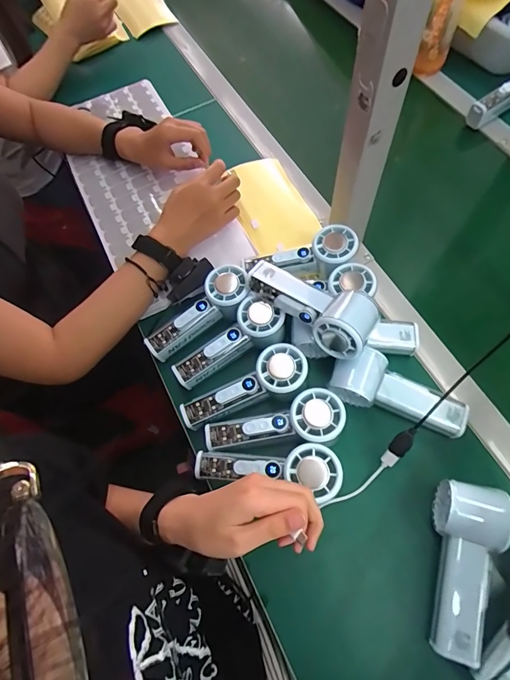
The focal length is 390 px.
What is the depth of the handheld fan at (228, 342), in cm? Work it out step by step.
Opposite edges: (188, 390), (278, 309)
Actual size ≈ 14.8 cm
Size in the image = √((278 - 188)² + (390 - 309)²) = 121 px
Distance = focal length × actual size / size in the image = 390 × 14.8 / 121 = 47.7 cm
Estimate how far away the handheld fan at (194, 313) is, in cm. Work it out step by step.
Opposite edges: (152, 355), (243, 270)
Actual size ≈ 15.7 cm
Size in the image = √((243 - 152)² + (355 - 270)²) = 125 px
Distance = focal length × actual size / size in the image = 390 × 15.7 / 125 = 49.0 cm
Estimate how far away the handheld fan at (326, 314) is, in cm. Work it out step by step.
Opposite edges: (249, 276), (378, 320)
Actual size ≈ 15.3 cm
Size in the image = √((378 - 249)² + (320 - 276)²) = 136 px
Distance = focal length × actual size / size in the image = 390 × 15.3 / 136 = 43.9 cm
